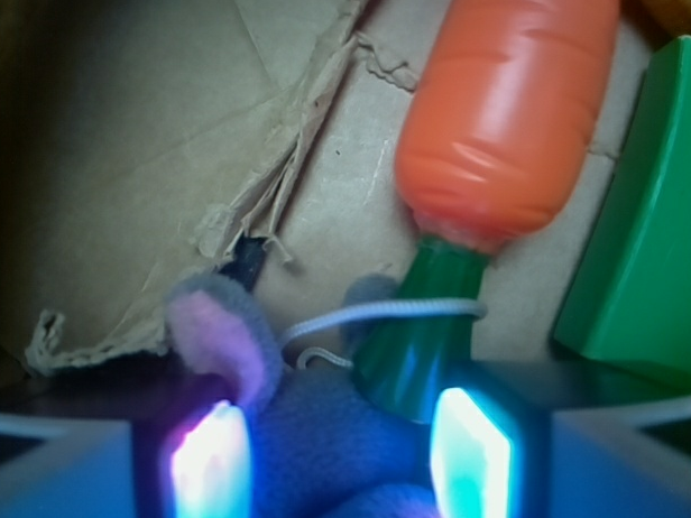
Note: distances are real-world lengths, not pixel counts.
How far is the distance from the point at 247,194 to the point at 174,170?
0.025 meters

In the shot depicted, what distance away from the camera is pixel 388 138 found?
0.078 metres

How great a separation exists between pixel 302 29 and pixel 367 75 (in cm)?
1.8

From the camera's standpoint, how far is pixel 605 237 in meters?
0.070

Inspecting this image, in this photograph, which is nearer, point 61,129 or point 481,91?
point 481,91

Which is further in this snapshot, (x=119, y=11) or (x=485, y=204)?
(x=119, y=11)

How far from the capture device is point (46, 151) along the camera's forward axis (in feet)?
0.277

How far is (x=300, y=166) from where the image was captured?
0.073 meters

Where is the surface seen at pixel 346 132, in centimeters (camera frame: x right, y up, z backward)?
(0.0, 2.7, -7.8)

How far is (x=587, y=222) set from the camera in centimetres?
7.6

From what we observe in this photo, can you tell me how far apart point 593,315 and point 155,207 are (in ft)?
0.296

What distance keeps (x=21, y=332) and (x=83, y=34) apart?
0.077 meters

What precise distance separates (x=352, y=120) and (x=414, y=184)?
27mm

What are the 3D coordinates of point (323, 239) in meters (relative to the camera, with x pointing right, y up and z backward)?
(-0.005, 0.004, -0.078)

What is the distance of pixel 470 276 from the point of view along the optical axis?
0.208ft

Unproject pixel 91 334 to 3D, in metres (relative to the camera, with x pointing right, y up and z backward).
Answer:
(-0.059, -0.017, -0.080)

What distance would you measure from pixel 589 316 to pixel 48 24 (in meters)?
0.144

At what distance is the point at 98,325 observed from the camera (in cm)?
8.0

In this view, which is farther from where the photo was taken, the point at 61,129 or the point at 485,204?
the point at 61,129

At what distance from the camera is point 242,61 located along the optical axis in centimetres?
8.1

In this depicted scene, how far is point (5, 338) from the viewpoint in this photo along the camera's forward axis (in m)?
0.082
